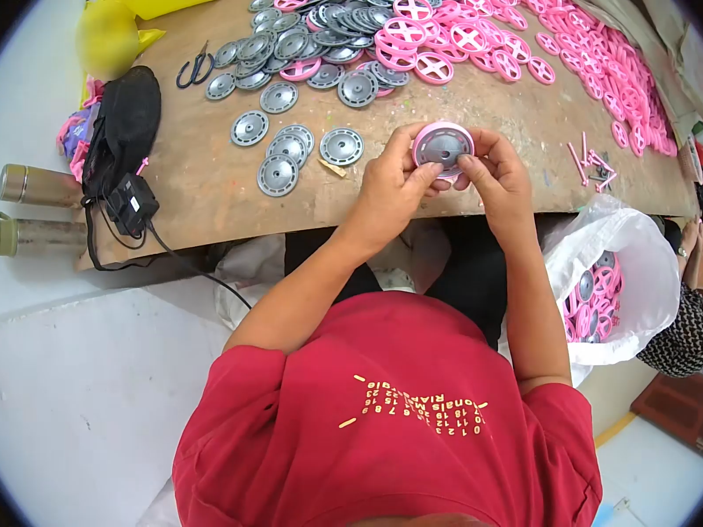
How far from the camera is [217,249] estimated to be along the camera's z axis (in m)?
0.991

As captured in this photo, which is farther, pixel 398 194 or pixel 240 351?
pixel 240 351

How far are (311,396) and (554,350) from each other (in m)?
0.282

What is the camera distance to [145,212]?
1.056 ft

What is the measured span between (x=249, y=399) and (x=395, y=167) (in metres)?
0.239

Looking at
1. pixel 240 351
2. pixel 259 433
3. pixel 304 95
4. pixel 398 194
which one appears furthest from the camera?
pixel 304 95

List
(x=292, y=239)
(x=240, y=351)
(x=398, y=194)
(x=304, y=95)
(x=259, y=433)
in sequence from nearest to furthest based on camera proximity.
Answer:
1. (x=259, y=433)
2. (x=398, y=194)
3. (x=240, y=351)
4. (x=304, y=95)
5. (x=292, y=239)

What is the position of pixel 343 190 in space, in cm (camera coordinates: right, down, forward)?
(-1.1, -9.5, 34.5)

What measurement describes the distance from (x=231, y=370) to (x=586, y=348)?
540 mm

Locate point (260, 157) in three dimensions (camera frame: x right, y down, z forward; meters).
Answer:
(-0.127, -0.149, 0.343)

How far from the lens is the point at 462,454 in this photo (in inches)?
5.95

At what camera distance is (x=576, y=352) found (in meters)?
0.325

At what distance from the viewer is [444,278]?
1.902 feet

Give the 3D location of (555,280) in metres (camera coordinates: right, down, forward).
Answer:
(0.281, 0.022, 0.295)

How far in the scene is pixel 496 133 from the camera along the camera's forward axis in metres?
0.213

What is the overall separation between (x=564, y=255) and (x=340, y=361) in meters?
0.331

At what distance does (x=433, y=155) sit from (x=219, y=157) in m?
0.295

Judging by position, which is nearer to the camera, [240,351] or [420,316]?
[240,351]

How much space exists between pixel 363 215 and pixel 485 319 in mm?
442

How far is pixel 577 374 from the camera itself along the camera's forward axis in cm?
35.8

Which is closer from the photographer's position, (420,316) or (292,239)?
(420,316)

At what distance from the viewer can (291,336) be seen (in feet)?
0.927

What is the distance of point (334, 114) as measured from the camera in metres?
0.338
